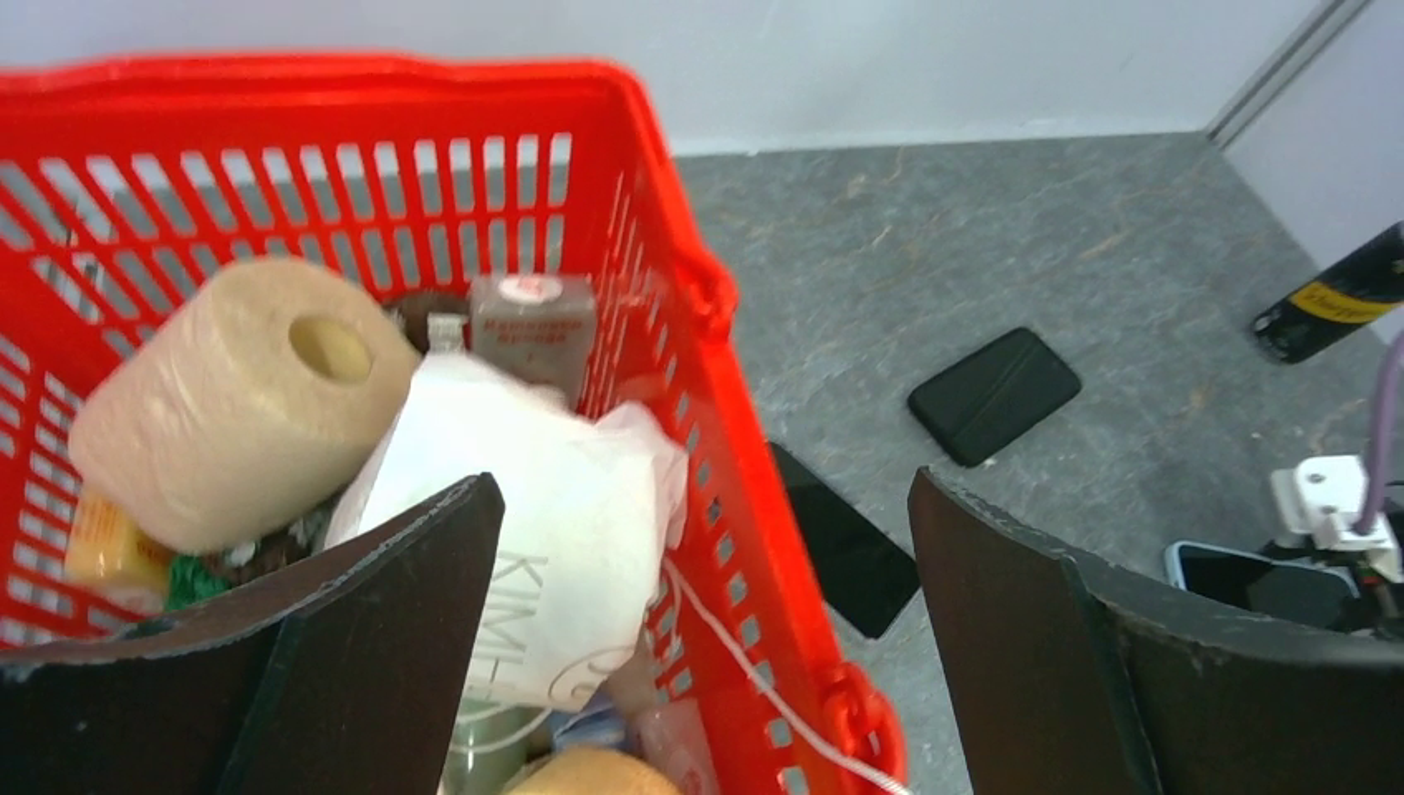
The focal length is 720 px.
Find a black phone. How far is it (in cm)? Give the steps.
Location: (997, 393)
Edge pixels: (967, 356), (1021, 433)
Size in the image = √((1021 - 967)² + (433 - 356)²) = 94 px
Real size ≈ 7.5 cm
Depth = focal length · real size / size in the image = 720 · 7.5 / 94 = 57.4 cm
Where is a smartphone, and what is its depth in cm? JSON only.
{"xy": [865, 567], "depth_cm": 48.0}
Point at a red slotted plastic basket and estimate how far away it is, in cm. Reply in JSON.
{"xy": [451, 207], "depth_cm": 36.0}
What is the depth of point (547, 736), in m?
0.31
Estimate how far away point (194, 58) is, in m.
0.28
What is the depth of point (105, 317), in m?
0.35
